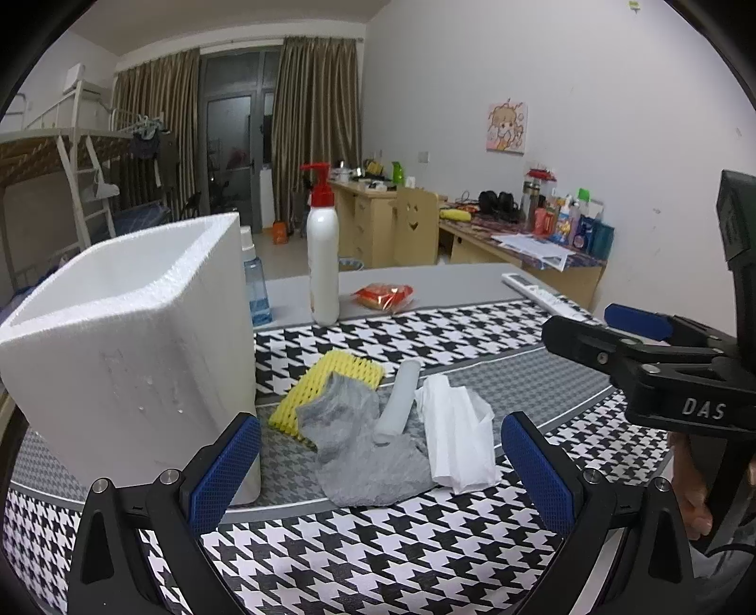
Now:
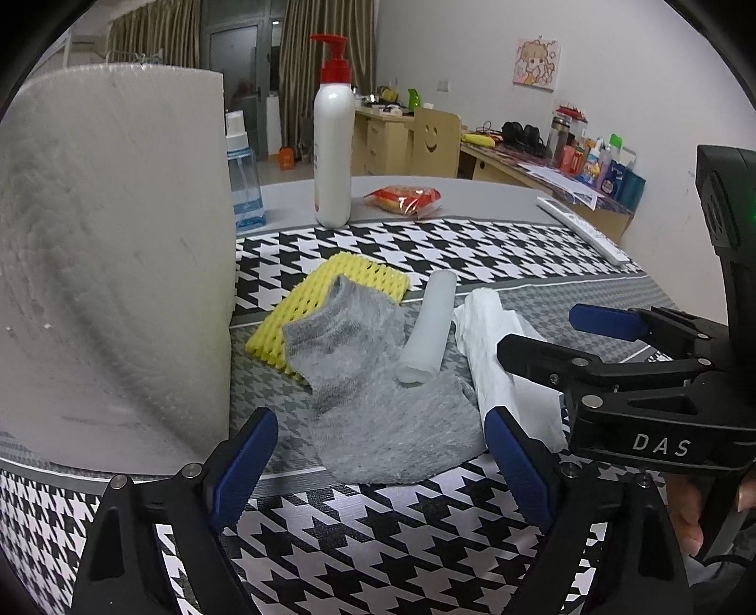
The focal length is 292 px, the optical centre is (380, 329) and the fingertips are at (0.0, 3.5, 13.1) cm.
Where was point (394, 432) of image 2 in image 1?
[371, 473]
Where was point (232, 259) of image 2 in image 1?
[252, 355]
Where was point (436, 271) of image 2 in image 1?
[406, 360]
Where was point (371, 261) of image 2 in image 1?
[356, 355]
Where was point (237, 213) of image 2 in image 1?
[251, 312]
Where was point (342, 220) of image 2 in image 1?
[333, 319]
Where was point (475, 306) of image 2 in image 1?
[429, 388]
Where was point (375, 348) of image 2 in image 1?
[358, 421]
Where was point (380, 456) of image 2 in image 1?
[362, 488]
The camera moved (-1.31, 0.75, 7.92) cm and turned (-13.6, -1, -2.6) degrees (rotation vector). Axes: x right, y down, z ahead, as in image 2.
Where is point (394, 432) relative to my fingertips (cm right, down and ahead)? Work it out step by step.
In image 1: (371, 473)
Lens distortion: too large to triangulate
Depth by eye ~ 12.5 cm
Right of the camera ~ 0.6 cm
Down from the camera ~ 4.6 cm
From the fingertips = (right, down, depth) - fingertips = (0.6, 4.6, 12.5) - (0.0, 3.5, 13.1) = (0.6, 1.1, -0.6) cm
Between the fingers? yes
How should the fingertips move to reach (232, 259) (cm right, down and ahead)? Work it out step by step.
In image 1: (252, 355)
Lens distortion: too large to triangulate
Depth by eye ~ 18.8 cm
Right of the camera ~ -10.8 cm
Down from the camera ~ -5.1 cm
From the fingertips = (right, down, depth) - fingertips = (-10.8, -5.1, 18.8) - (0.0, 3.5, 13.1) = (-10.8, -8.6, 5.7) cm
Between the fingers? no
